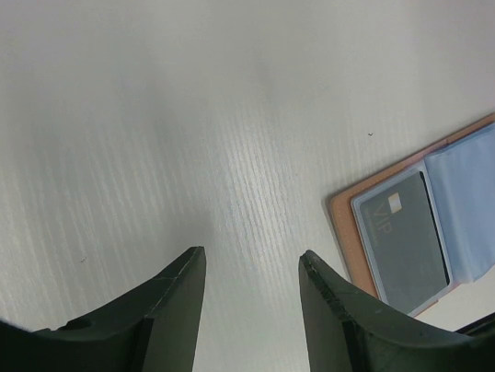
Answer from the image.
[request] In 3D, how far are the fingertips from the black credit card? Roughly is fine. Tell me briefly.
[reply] 120 mm from the fingertips.
